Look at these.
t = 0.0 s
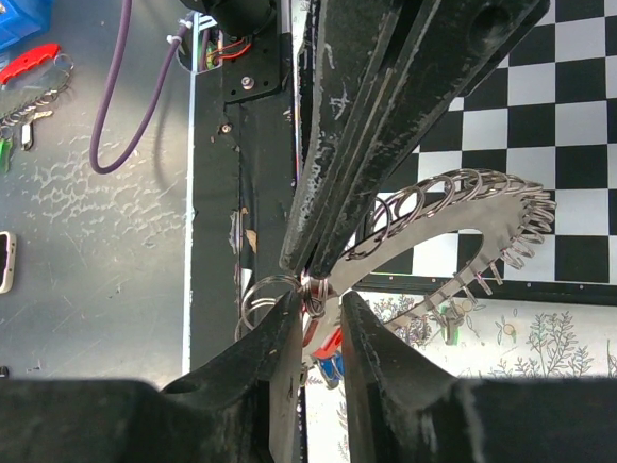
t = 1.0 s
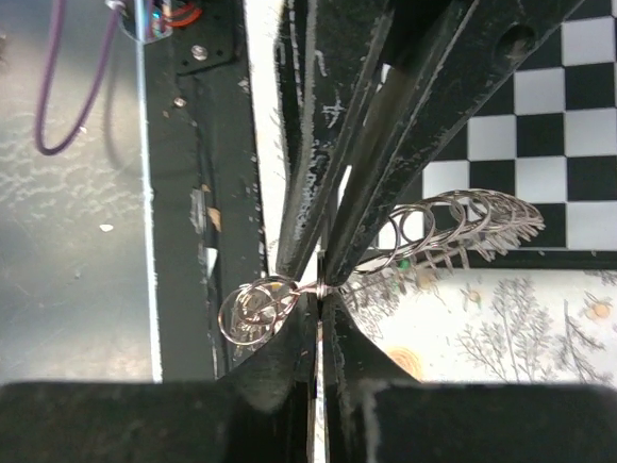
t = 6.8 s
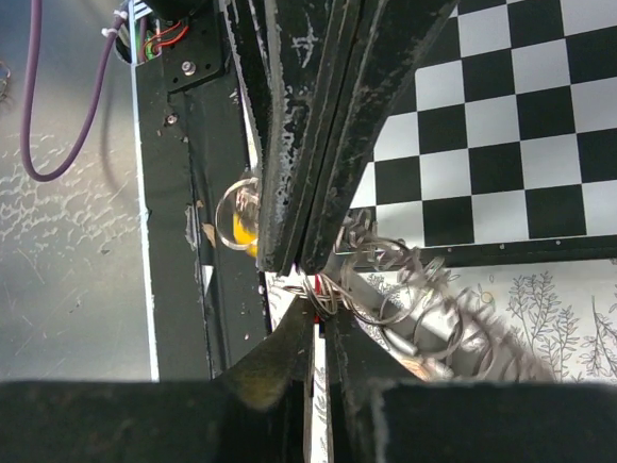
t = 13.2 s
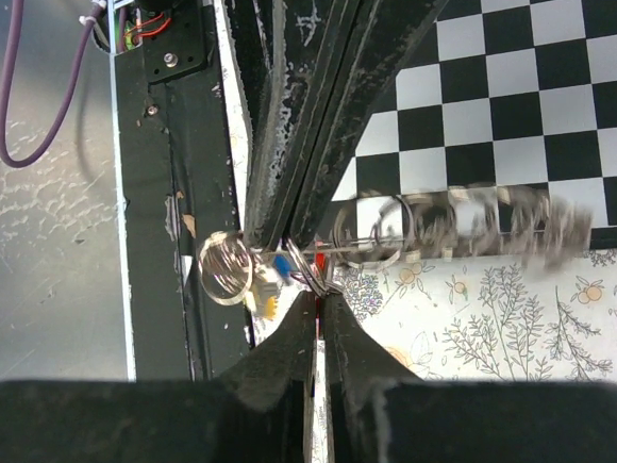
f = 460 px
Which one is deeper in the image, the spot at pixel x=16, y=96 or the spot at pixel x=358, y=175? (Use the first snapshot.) In terms of distance to the camera, between the spot at pixel x=358, y=175 and the spot at pixel x=16, y=96 the larger belongs to the spot at pixel x=16, y=96.
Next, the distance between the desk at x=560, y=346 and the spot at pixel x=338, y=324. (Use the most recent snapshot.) The desk at x=560, y=346 and the spot at pixel x=338, y=324 sit about 11.1 inches from each other.
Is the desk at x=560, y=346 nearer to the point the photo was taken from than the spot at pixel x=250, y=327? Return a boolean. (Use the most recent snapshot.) True
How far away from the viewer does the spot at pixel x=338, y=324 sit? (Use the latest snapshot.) Seen from the camera, the spot at pixel x=338, y=324 lies at a depth of 4.3 inches.
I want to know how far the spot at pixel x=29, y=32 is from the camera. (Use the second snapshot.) The spot at pixel x=29, y=32 has a depth from the camera of 22.5 inches.
